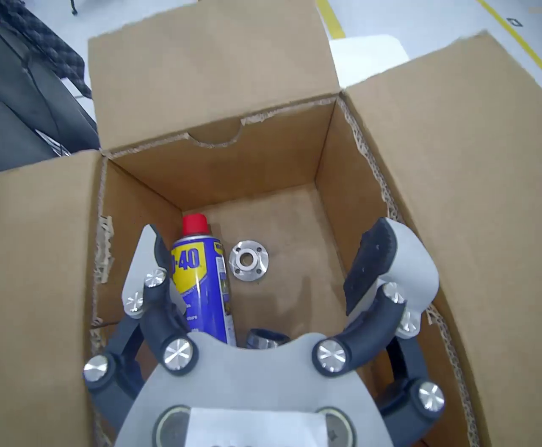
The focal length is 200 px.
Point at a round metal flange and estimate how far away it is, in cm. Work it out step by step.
Location: (250, 259)
Edge pixels: (248, 240), (248, 281)
Size in the image = 281 − 240 = 41 px
True size ≈ 5.5 cm
Distance = focal length × true size / size in the image = 200 × 5.5 / 41 = 26.8 cm
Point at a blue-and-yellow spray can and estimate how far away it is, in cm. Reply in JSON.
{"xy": [199, 280], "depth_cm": 22.3}
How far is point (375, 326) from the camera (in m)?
0.061
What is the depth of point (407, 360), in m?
0.067
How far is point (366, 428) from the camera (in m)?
0.043
